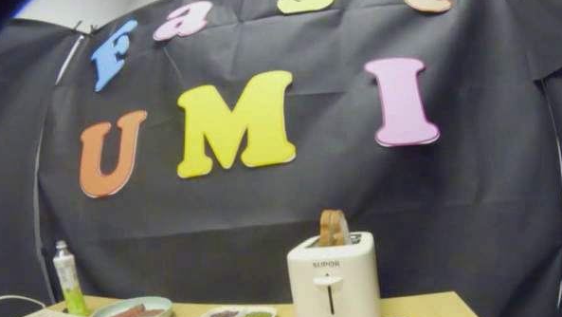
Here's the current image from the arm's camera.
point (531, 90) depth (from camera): 64.1 cm
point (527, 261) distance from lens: 54.2 cm
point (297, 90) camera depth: 83.3 cm
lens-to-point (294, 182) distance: 75.3 cm
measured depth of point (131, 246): 80.5 cm
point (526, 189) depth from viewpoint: 58.8 cm
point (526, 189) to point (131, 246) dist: 111.6 cm
